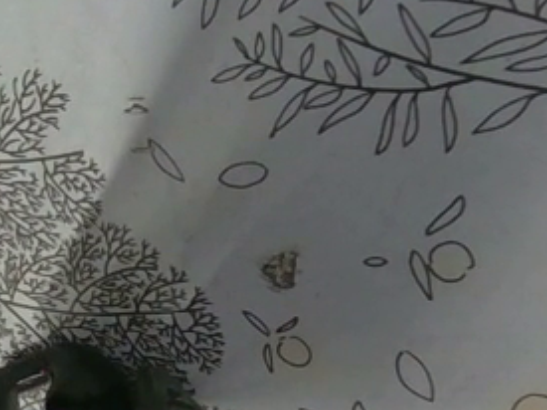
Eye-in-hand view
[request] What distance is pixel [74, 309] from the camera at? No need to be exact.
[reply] 6 in
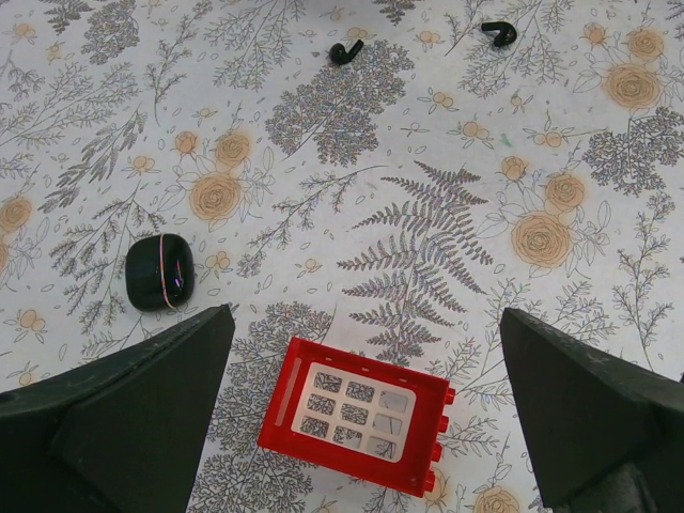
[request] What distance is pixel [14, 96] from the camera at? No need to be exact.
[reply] 16 in
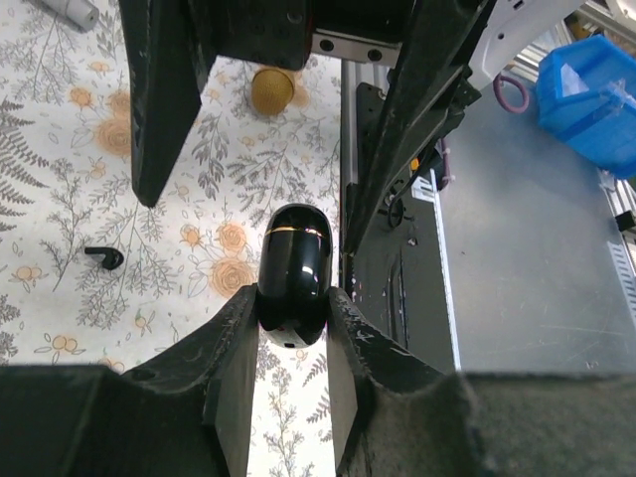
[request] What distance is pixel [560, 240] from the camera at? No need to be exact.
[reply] 25 in
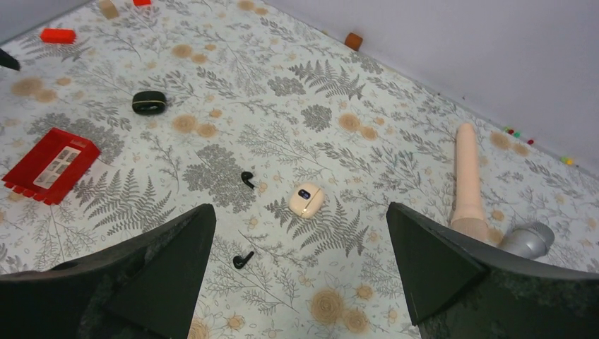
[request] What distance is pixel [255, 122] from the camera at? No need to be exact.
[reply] 21 in
